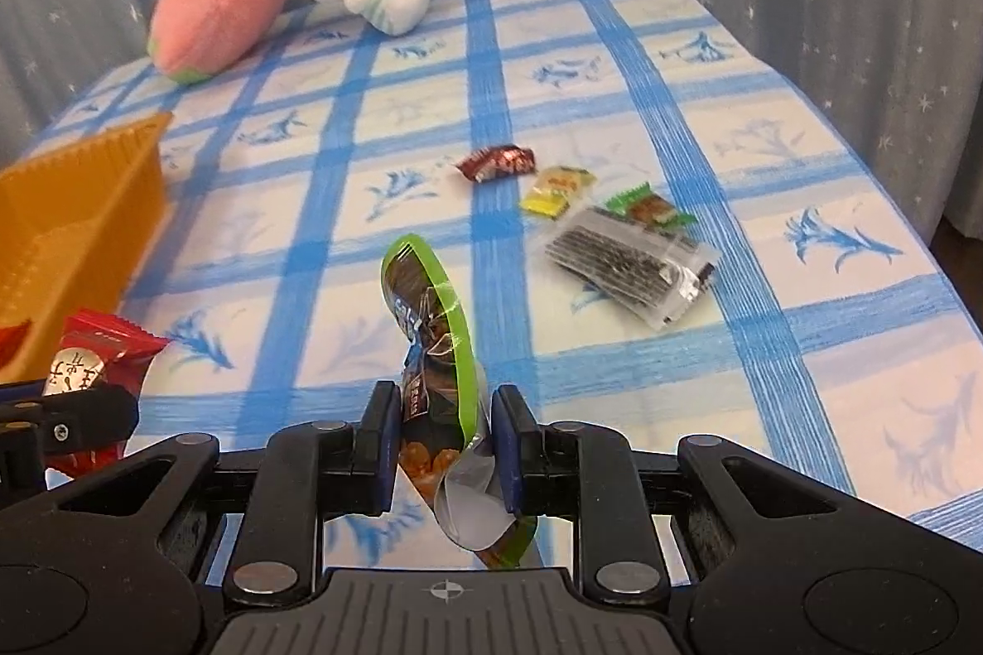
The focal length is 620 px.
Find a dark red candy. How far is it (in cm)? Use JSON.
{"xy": [496, 161], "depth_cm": 37.7}
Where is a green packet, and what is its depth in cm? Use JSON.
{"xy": [650, 208], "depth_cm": 30.9}
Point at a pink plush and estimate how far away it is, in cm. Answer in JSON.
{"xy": [215, 16], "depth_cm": 59.2}
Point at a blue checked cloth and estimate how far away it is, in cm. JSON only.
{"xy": [738, 74], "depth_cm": 41.0}
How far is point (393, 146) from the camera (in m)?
0.441
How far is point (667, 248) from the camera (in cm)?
27.5
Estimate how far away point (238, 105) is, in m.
0.574
